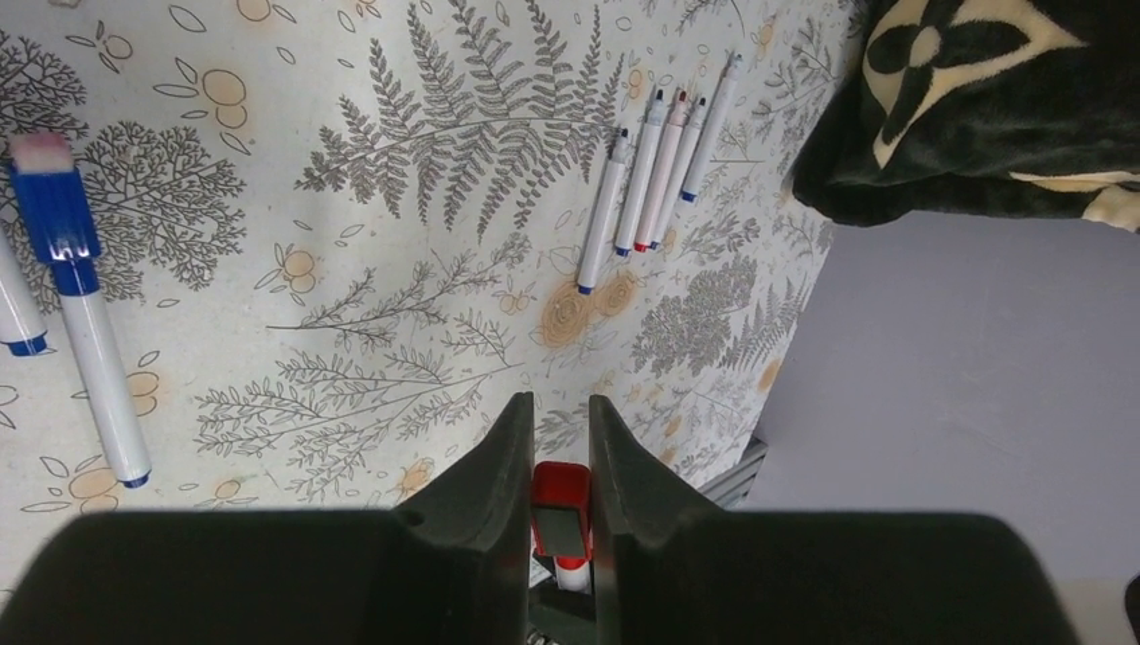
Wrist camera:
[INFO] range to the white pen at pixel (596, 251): 12 in
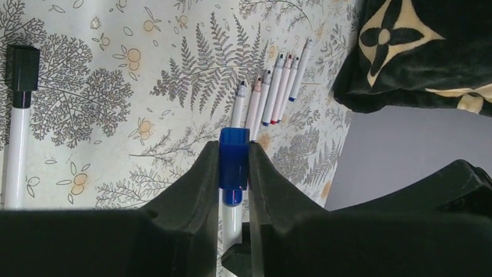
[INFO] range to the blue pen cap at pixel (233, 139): 5 in
